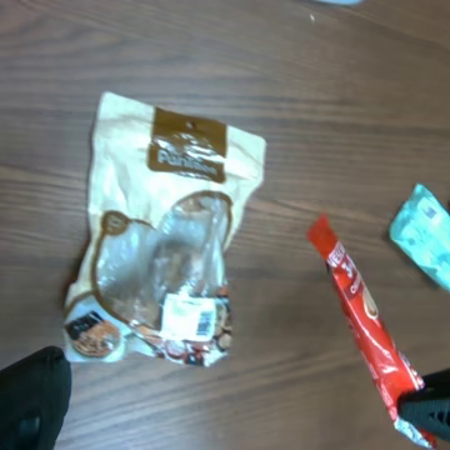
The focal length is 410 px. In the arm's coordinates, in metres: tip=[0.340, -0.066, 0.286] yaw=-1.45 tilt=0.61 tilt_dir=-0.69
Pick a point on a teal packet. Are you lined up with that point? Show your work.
Teal packet: pixel (425, 233)
Where the gripper would land if lowered straight down: (127, 248)
Gap right in the picture ≈ 0.336 m
Gap up in the picture ≈ 0.008 m
Picture right, in the arm's axes = (cos(yaw), sin(yaw)) = (cos(-1.45), sin(-1.45)) = (0.121, -0.993)
Picture up, in the arm's axes = (-sin(yaw), cos(yaw)) = (0.993, 0.121)
Move = gap right × picture right + gap up × picture up = 0.336 × (0.121, -0.993) + 0.008 × (0.993, 0.121) = (0.049, -0.333) m
New position = tip + move = (0.340, -0.066) + (0.049, -0.333) = (0.389, -0.399) m
Length of the move = √(0.049² + (-0.333)²) = 0.337 m
Lined up (within 0.02 m)? 0.337 ≥ 0.02, so no
